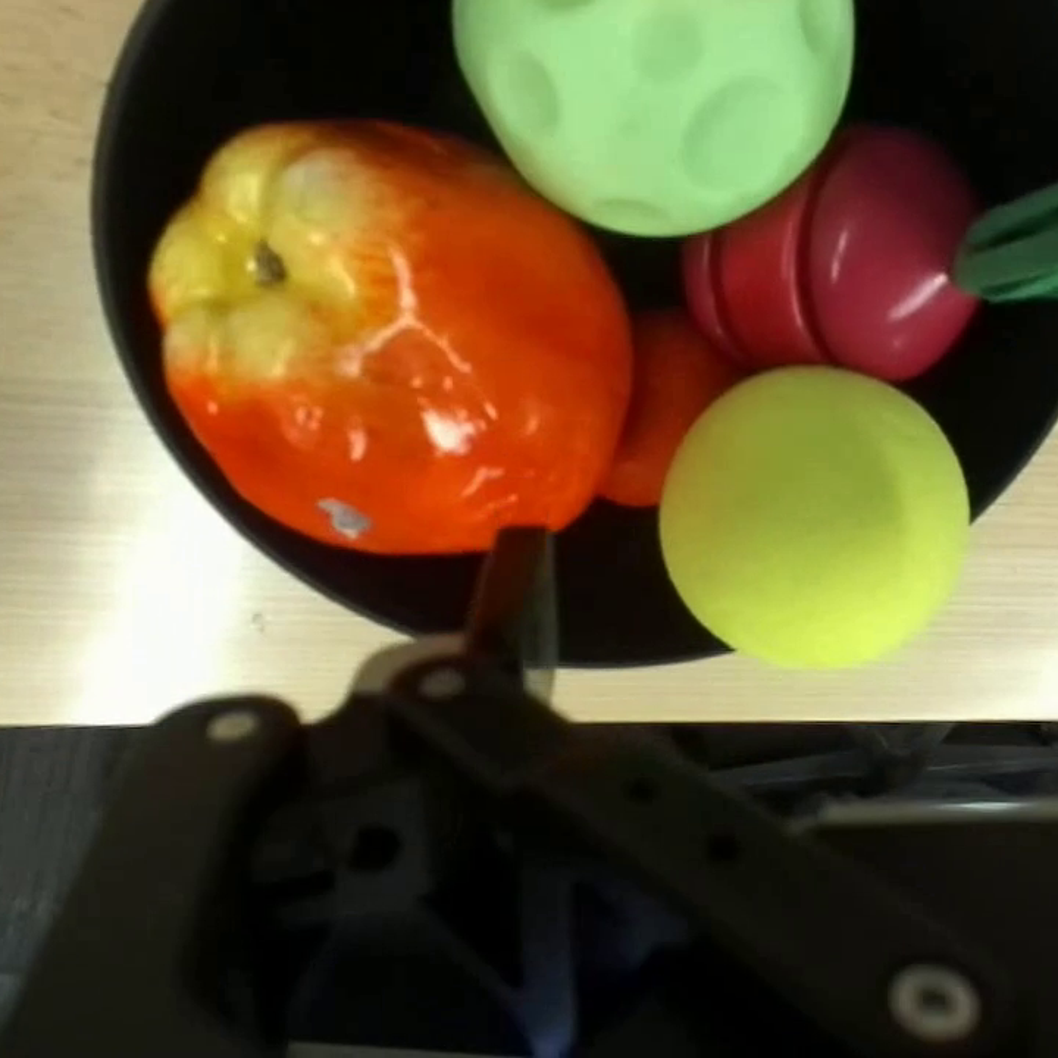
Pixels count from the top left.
Prompt: Can you tell me if the red fruit at 409,337 is too wide for a gripper that opens to 19 cm?
(1) No (2) Yes
Response: 1

Prompt: For the pink root at 889,249 to end up horizontally centred in the image, which way sideways does it need to move?
(1) right (2) left
Response: 2

Prompt: Considering the location of the yellow-green ball at 811,515, what displacement along the camera's left/right, up/down and forward/back would the red fruit at 409,337 need to reach it?
(1) right: 6 cm, then up: 3 cm, then forward: 3 cm (2) left: 6 cm, then up: 3 cm, then forward: 3 cm (3) left: 6 cm, then down: 3 cm, then forward: 3 cm (4) right: 6 cm, then down: 3 cm, then forward: 3 cm
Response: 4

Prompt: Judging by the image, which way, down or up, should the pink root at 889,249 go to reach the yellow-green ball at 811,515?
(1) down (2) up
Response: 1

